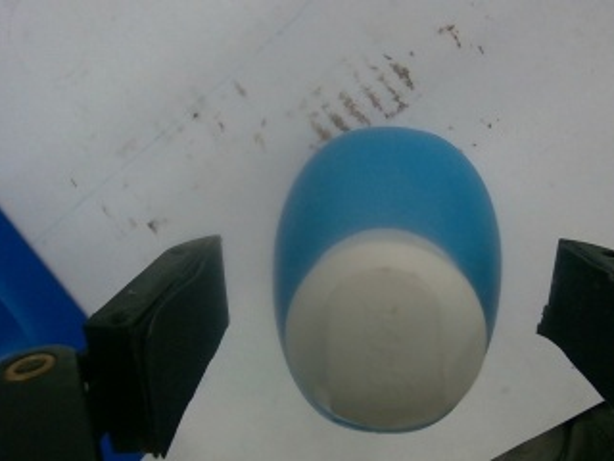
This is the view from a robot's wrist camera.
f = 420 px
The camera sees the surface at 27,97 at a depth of 10.8 inches.
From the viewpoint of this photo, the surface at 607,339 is 3.0 inches away.
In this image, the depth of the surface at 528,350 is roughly 9.9 inches.
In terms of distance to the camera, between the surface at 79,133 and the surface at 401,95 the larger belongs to the surface at 79,133.
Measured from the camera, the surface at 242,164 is 10.2 inches away.
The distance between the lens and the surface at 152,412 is 2.8 inches.
